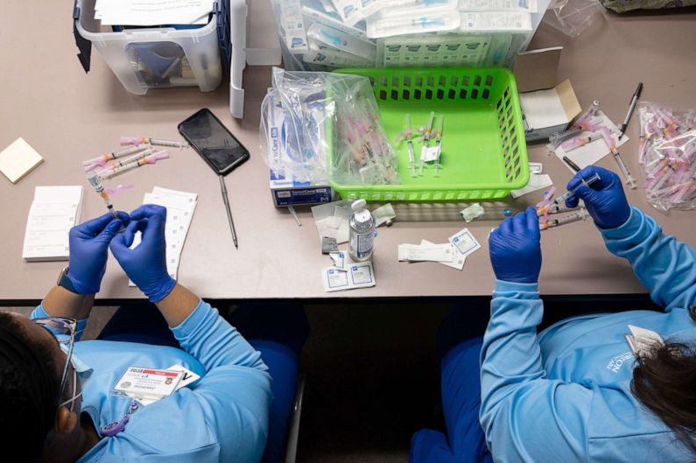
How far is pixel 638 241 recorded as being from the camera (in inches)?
43.9

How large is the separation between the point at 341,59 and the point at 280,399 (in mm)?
833

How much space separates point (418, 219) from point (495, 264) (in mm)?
217

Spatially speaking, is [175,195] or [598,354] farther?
[175,195]

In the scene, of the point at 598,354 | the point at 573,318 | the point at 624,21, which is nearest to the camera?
the point at 598,354

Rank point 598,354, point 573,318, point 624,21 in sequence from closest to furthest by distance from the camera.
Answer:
1. point 598,354
2. point 573,318
3. point 624,21

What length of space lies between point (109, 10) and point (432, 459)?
4.03 feet

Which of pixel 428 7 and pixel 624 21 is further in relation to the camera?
pixel 624 21

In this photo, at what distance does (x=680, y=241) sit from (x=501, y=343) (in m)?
0.51

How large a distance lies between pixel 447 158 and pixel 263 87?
51 cm

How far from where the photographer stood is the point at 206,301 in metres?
1.17

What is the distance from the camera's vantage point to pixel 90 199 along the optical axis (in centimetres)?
125

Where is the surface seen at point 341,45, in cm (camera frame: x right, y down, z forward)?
(-1, -44, 127)

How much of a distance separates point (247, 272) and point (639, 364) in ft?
2.54

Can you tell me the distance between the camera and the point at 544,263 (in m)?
1.17

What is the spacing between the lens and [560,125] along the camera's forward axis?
1.29 m

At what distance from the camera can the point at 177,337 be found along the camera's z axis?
114 cm

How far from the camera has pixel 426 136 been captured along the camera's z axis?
1339 mm

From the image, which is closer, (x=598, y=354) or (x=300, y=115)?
(x=598, y=354)

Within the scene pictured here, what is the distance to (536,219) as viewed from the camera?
3.65 feet

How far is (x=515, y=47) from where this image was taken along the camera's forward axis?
1.29 meters

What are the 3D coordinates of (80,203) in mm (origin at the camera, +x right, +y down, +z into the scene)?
(-610, -64, 1237)

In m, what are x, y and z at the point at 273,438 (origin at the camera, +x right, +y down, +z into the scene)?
(-0.17, 0.48, 1.24)
